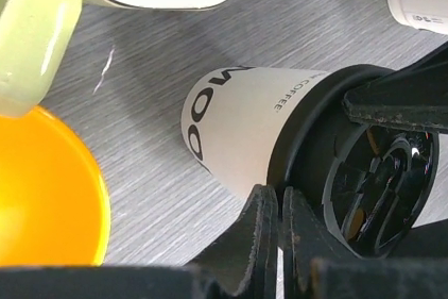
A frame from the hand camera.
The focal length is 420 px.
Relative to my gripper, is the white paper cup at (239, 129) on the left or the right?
Left
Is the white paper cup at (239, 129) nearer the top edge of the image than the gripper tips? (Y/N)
Y
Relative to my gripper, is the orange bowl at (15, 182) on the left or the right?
Left
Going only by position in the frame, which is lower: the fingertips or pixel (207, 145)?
The fingertips
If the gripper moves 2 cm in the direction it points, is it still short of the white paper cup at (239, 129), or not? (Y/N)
Y
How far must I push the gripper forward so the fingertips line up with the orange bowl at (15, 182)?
13 mm
